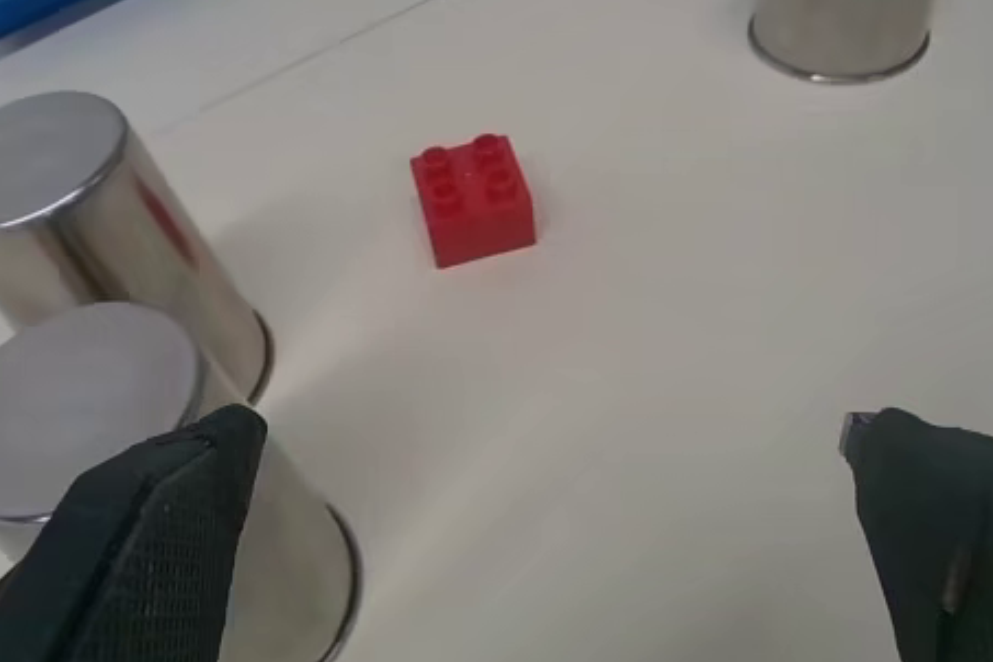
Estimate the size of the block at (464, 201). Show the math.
Physical size: about 3.0 cm
Endpoints: (421, 212), (527, 185)
Apparent size = sqrt((527 - 421)^2 + (212 - 185)^2) = 109 px
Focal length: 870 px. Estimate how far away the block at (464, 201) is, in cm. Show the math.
Depth = focal length * physical size / apparent size = 870 * 3.0 / 109 = 23.9 cm
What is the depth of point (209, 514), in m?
0.085
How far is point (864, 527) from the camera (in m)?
0.096
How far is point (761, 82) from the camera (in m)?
0.278
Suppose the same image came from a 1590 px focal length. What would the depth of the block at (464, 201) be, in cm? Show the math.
Depth = focal length * physical size / apparent size = 1590 * 3.0 / 109 = 43.8 cm
